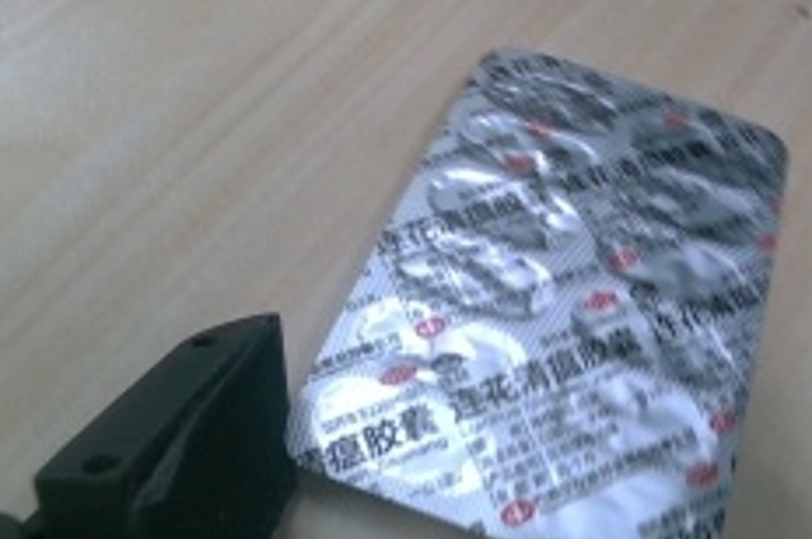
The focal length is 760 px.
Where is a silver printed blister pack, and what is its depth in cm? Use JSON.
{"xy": [523, 397], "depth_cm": 10.5}
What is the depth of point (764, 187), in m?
0.128
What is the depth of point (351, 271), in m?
0.121
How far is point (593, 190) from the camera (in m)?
0.123
